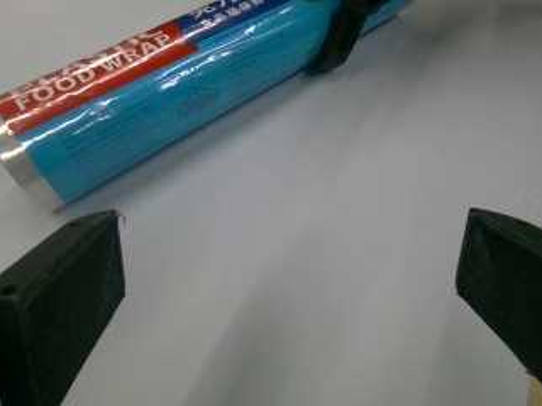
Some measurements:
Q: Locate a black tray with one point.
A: No black tray in this image.
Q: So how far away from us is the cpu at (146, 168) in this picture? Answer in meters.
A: Cpu not found.
Q: Estimate the distance from the camera to the spot at pixel (207, 212). Answer in meters.
A: 0.194 m.
Q: Point to the roll.
A: (163, 93)
